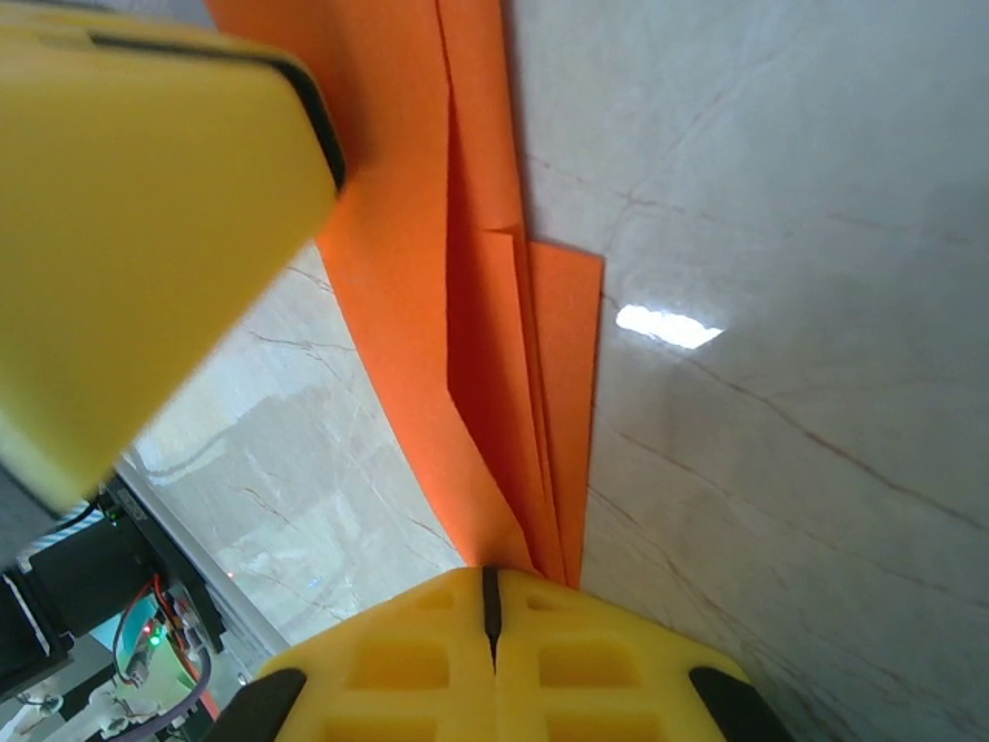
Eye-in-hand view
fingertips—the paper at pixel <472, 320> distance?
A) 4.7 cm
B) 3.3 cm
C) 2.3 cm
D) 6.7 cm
A
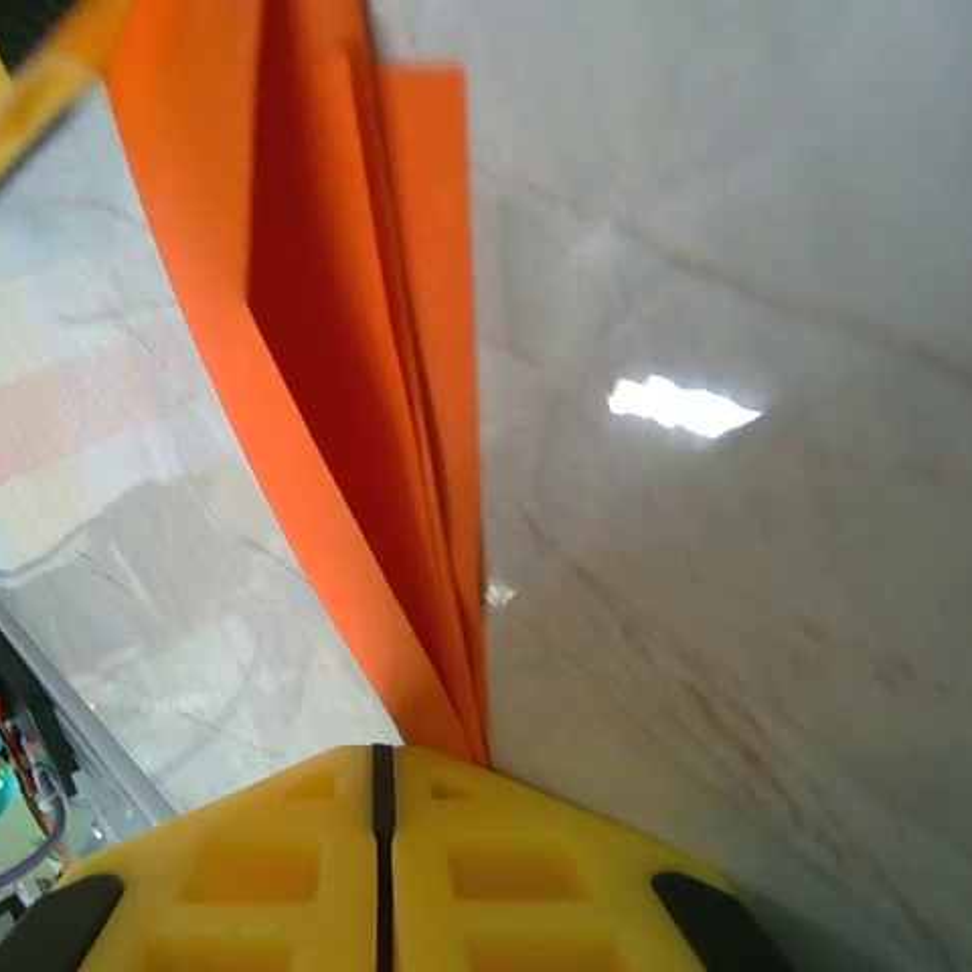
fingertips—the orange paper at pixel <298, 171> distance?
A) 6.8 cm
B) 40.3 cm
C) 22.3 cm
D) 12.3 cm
A
